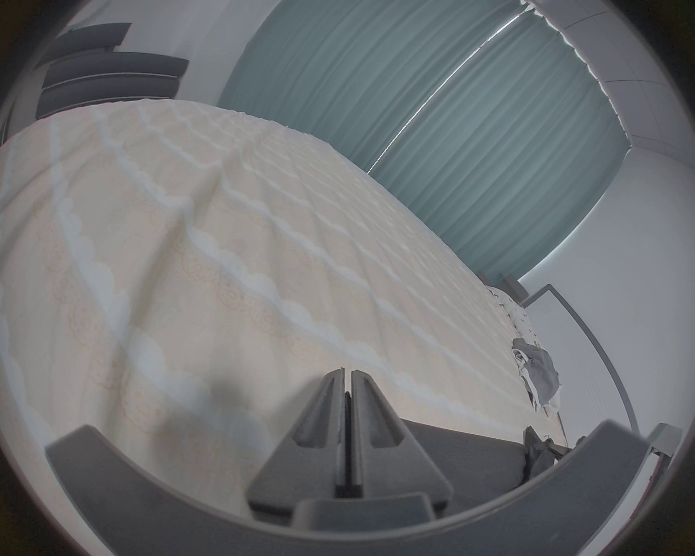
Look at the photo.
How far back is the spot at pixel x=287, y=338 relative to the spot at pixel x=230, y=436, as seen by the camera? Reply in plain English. The depth of the spot at pixel x=287, y=338 exceeds that of the spot at pixel x=230, y=436 by 2.0 inches.
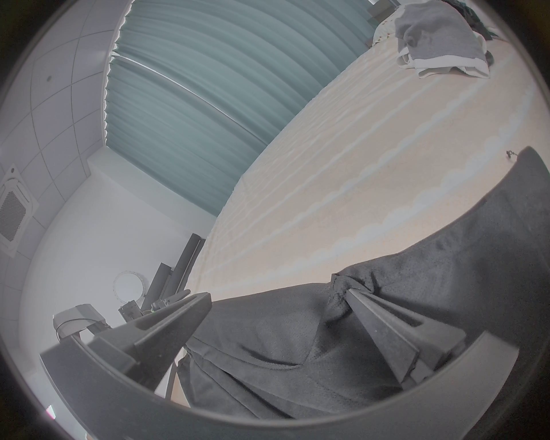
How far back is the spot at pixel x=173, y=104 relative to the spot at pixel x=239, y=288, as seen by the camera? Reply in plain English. The depth of the spot at pixel x=173, y=104 exceeds that of the spot at pixel x=239, y=288 by 35.0 inches.
